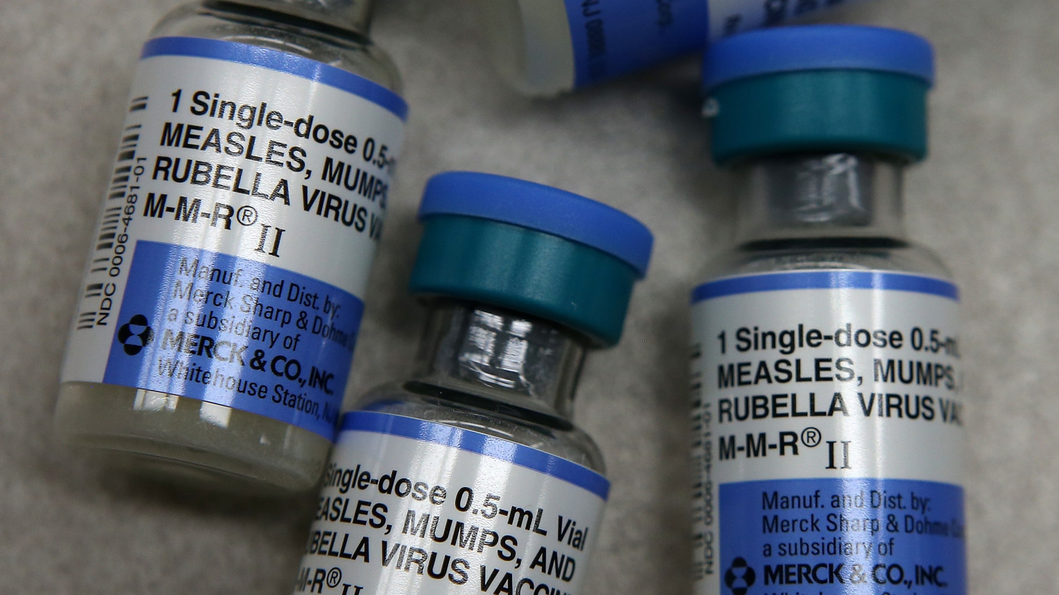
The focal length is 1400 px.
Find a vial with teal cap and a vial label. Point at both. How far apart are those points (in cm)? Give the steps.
Vial with teal cap: pixel (827, 330), depth ~ 8.3 cm
Vial label: pixel (237, 231), depth ~ 8.2 cm
Difference across the image ~ 3.5 cm
Depth difference = 8.3 - 8.2 = 0.1 cm
Total distance = sqrt(difference across the image**2 + depth difference**2) = sqrt(3.5**2 + 0.1**2) = 3.5 cm
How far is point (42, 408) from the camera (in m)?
0.093
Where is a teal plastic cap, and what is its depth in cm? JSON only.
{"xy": [530, 252], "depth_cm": 8.3}
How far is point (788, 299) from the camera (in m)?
0.084
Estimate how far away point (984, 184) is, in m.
0.098
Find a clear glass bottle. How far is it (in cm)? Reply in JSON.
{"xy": [482, 405], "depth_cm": 8.4}
